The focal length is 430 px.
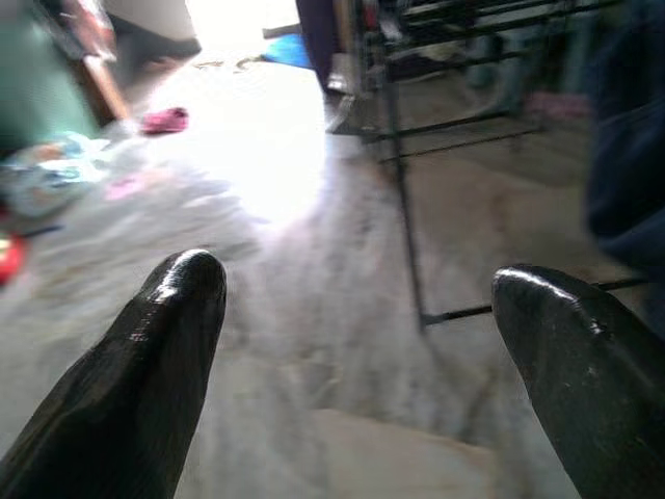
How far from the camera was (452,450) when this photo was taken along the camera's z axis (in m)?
0.77

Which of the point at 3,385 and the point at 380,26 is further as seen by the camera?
the point at 3,385

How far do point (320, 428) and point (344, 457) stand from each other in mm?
70

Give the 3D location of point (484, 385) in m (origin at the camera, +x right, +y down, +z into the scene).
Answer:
(0.291, 0.268, 0.834)

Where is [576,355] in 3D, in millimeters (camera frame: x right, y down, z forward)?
(40, 18, 71)

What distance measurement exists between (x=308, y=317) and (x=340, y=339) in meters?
0.10

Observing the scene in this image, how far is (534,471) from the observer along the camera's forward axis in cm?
73.6

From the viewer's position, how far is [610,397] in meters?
0.06

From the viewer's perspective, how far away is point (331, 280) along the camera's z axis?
1071mm

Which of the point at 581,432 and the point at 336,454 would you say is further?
the point at 336,454

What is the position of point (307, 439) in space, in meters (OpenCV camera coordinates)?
(-0.059, 0.366, 0.815)

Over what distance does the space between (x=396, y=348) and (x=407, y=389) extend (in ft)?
0.30

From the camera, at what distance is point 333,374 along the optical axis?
35.03 inches

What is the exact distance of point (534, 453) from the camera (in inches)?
29.60

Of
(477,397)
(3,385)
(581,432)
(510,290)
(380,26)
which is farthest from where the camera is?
(3,385)

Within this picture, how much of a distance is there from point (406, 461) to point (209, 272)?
31.39 inches

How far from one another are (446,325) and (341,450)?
339 millimetres

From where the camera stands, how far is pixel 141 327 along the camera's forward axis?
0.217ft

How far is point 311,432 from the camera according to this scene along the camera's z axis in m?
0.82

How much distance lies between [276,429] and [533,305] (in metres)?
0.84

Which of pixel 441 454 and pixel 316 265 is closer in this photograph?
pixel 441 454

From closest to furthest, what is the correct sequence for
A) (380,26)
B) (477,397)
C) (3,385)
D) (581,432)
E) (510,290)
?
(581,432)
(510,290)
(380,26)
(477,397)
(3,385)

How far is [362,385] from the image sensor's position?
866 millimetres
